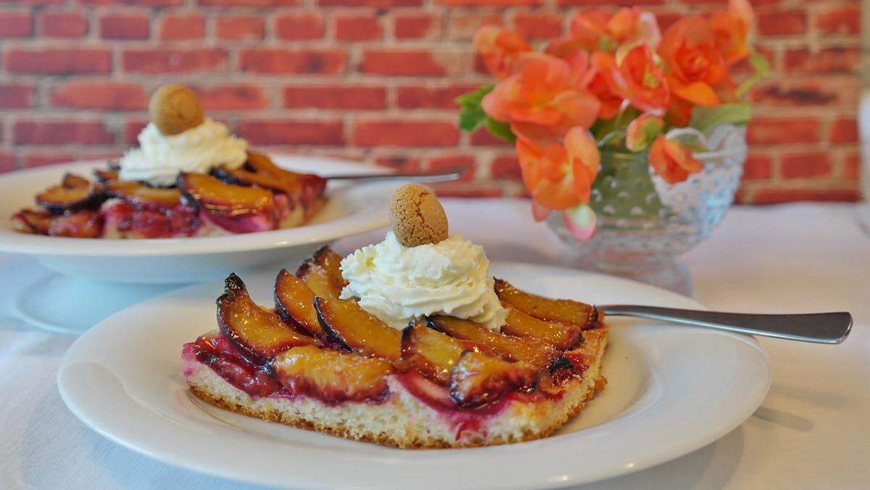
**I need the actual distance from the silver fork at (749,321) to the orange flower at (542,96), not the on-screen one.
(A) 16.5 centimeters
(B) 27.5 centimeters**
A

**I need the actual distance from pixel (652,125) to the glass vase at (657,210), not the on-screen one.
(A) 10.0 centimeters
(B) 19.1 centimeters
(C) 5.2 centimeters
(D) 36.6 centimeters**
C

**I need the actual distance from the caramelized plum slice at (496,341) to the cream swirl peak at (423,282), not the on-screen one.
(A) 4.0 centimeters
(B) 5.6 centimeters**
A

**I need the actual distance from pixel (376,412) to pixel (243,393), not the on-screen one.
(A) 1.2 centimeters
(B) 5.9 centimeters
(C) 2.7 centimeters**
B

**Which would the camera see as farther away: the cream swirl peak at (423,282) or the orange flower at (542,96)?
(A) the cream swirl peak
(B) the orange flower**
B

